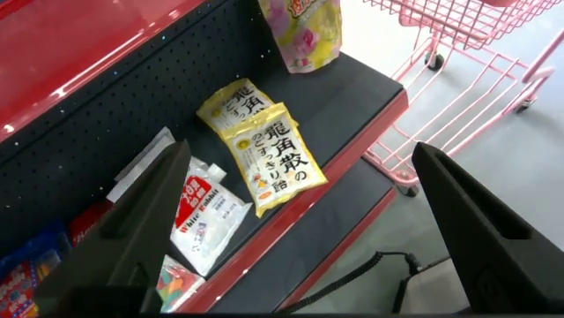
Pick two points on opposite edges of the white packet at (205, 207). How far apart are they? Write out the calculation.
True size ≈ 12.3 cm
Endpoints: (179, 249), (221, 184)
Size in the image = √((221 − 179)² + (249 − 184)²) = 77 px
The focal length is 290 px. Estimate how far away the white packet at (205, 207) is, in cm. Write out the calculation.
Depth = focal length × true size ÷ size in the image = 290 × 12.3 ÷ 77 = 46.3 cm
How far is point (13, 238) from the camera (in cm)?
51.3
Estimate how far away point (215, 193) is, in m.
0.495
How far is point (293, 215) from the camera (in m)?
0.512
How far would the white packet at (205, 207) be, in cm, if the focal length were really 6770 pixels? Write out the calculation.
Depth = focal length × true size ÷ size in the image = 6770 × 12.3 ÷ 77 = 1081.4 cm
